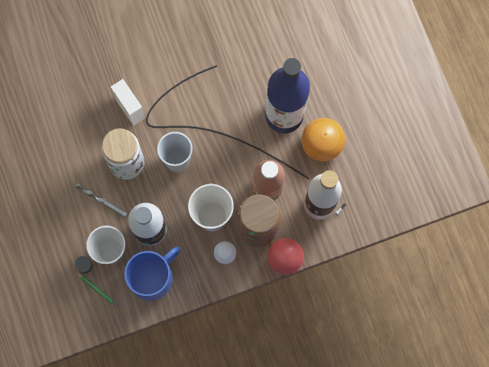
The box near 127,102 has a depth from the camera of 6.6 ft.
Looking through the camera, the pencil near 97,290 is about 6.6 ft away.
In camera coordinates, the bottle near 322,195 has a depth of 6.2 ft.
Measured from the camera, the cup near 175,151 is 6.8 ft away.
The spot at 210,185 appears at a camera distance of 6.4 ft.
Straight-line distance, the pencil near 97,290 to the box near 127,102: 1.2 ft.
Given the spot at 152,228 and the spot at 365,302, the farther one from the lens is the spot at 365,302.
